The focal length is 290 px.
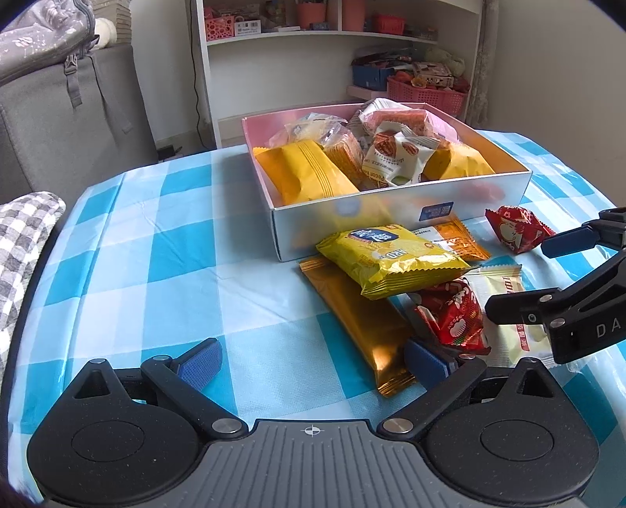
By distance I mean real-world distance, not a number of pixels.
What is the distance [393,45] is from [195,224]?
4.246ft

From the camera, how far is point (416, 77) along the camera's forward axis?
0.826 meters

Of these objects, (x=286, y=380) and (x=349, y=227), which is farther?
(x=349, y=227)

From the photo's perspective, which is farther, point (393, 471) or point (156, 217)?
point (156, 217)

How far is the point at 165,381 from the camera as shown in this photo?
7.7 centimetres

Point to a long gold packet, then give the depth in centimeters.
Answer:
(364,328), 15.3 centimeters

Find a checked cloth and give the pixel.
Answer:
(24, 242)

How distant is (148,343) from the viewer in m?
0.155

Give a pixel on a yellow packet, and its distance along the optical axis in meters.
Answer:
(391, 258), 0.136 meters

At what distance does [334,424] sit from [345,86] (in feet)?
4.566

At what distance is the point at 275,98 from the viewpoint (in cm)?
107.8

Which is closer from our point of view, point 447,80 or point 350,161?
point 350,161

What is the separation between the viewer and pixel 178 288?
0.604 feet

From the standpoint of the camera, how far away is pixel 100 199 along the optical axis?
0.265m

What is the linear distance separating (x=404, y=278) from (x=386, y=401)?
64 millimetres

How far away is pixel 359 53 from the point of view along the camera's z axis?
3.302ft

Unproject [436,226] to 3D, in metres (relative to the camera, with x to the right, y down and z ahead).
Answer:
(0.097, -0.035, 0.215)

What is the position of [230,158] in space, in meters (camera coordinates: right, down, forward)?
(-0.097, -0.130, 0.311)

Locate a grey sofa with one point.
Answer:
(59, 117)

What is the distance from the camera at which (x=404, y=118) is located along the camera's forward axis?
221 mm

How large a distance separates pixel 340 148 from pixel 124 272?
20.3 cm
